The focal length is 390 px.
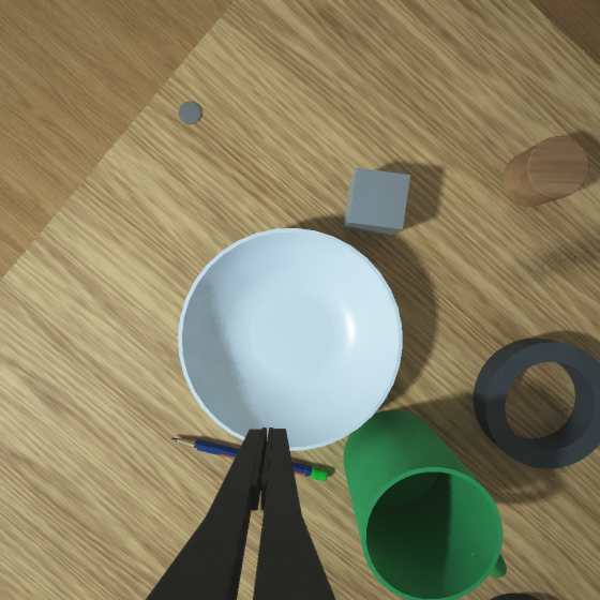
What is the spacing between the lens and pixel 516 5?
13.32 inches

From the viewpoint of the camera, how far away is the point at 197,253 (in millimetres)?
350

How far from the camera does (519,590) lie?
14.41 inches

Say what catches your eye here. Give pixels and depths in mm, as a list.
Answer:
- block (376, 201): 306 mm
- pencil (231, 452): 350 mm
- cylinder (545, 171): 306 mm
- mug (421, 512): 339 mm
- coin (190, 113): 342 mm
- bowl (290, 338): 350 mm

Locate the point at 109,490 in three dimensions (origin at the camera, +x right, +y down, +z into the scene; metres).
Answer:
(-0.175, 0.175, 0.362)

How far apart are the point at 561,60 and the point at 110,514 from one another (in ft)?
1.877

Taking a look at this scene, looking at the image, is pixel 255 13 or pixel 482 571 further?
pixel 255 13

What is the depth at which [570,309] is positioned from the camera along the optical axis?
352mm

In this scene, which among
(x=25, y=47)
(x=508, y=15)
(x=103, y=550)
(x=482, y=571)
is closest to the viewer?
(x=482, y=571)

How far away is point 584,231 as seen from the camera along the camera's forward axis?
34.8 centimetres

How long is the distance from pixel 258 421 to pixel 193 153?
0.784 feet

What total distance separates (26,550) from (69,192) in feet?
3.082

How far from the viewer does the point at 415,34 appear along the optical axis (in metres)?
0.340

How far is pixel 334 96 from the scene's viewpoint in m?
0.343

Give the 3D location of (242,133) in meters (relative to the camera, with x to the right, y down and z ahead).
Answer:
(-0.050, -0.146, 0.344)

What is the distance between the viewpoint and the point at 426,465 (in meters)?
0.251

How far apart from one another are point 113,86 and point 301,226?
3.241ft

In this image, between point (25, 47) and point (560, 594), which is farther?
point (25, 47)
